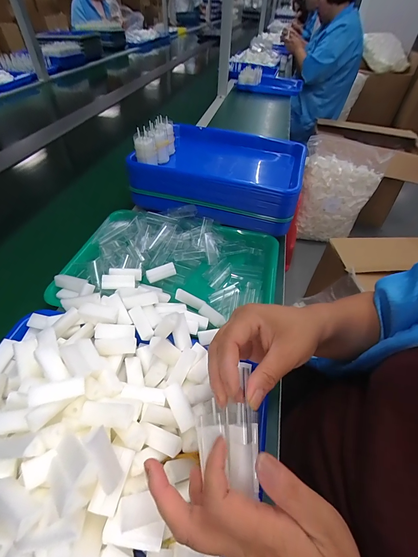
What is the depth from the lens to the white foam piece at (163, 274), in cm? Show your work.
Edges: (146, 278), (175, 268)
True span parallel to the image plane ≈ 4.9 cm
Span in pixels = √((175 - 146)² + (278 - 268)²) = 31 px
Focal length ≈ 270 px
Depth = focal length × true span / span in pixels = 270 × 4.9 / 31 = 42.7 cm
